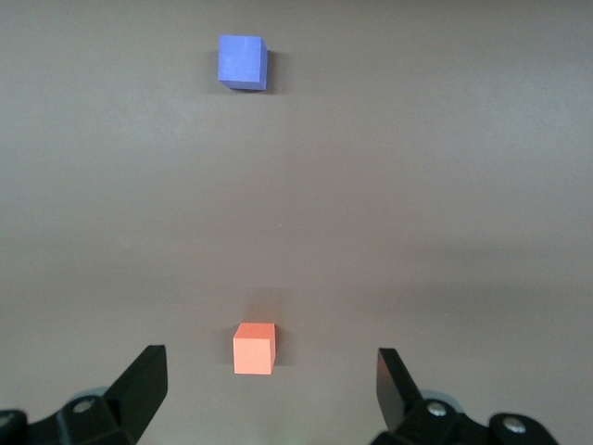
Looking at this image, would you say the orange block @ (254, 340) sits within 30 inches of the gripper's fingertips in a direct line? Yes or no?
yes
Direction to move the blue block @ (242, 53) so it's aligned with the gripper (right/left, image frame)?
right
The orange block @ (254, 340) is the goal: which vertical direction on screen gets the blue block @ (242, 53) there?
down
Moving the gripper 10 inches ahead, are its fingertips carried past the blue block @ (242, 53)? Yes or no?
no
